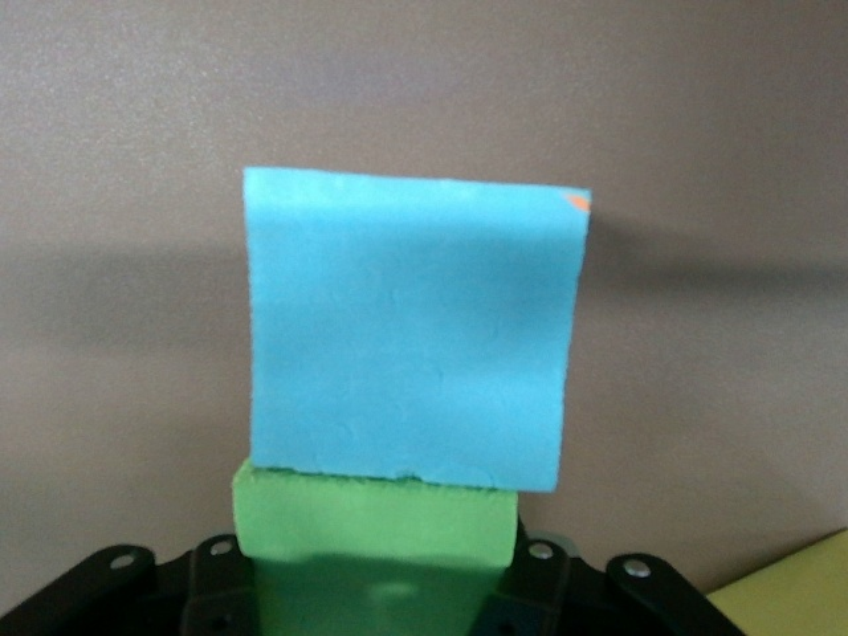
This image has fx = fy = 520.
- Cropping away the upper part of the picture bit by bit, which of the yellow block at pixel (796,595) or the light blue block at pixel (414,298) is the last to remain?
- the yellow block
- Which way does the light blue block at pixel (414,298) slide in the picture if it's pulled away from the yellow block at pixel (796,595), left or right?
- left
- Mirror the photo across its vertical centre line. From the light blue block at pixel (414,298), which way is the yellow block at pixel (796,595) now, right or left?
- left
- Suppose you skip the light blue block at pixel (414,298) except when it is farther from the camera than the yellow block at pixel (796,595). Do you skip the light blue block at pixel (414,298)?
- yes
